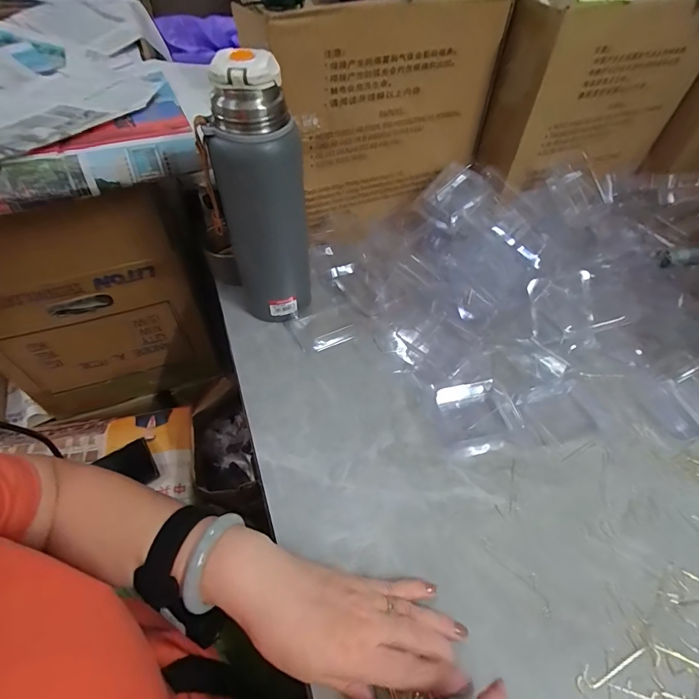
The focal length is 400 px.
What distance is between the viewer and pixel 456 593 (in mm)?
329

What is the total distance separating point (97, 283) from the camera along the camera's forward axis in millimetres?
577

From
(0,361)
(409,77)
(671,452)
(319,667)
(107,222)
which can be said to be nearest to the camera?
(319,667)

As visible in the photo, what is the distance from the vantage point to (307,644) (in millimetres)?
260

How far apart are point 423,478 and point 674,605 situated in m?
0.218

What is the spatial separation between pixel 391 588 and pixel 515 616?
10.1 cm

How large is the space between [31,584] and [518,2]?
0.664 meters

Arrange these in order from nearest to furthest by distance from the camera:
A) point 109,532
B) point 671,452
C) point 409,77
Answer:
point 109,532, point 671,452, point 409,77

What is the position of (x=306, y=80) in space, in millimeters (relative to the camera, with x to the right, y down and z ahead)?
(-44, -274, 409)

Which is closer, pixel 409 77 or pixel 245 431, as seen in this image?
pixel 409 77

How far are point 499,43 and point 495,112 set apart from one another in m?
0.074

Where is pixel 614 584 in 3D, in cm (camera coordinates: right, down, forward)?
(21.6, 19.2, 32.9)

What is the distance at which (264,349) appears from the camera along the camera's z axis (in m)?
0.473

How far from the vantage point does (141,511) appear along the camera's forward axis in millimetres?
310

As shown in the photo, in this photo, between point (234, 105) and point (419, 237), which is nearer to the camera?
point (234, 105)

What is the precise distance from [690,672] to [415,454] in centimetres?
25.2

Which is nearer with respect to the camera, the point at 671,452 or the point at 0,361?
the point at 671,452

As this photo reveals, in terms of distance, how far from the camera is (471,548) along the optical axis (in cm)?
34.9

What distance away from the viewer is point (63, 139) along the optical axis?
411 mm

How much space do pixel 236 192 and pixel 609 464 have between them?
0.457 metres

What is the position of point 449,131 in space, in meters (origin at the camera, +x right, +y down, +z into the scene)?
(0.131, -0.286, 0.528)

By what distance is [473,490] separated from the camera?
0.377 metres

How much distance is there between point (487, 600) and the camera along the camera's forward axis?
1.065 ft
